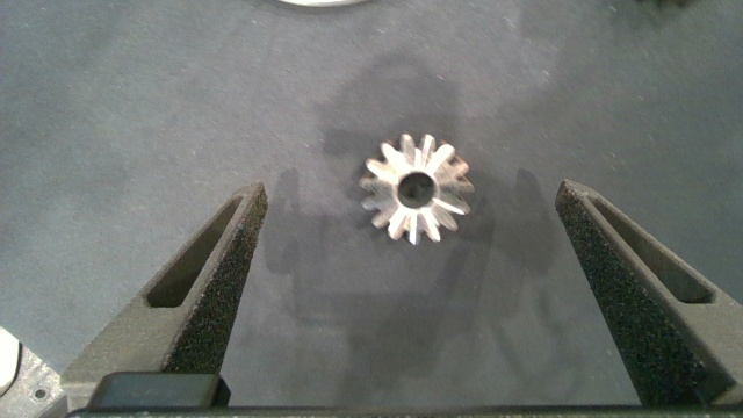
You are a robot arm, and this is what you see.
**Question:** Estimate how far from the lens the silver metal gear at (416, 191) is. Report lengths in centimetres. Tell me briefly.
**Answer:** Roughly 14.7 centimeters.

